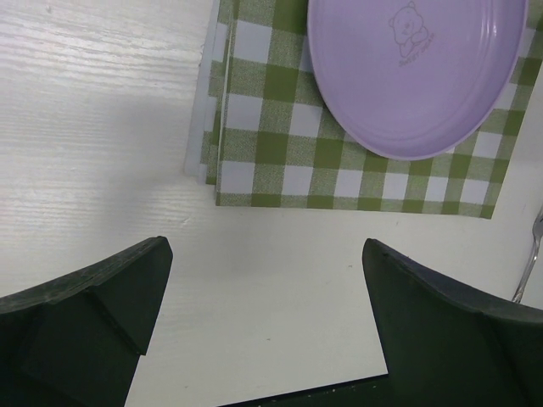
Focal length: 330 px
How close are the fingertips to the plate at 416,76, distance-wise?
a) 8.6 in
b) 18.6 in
a
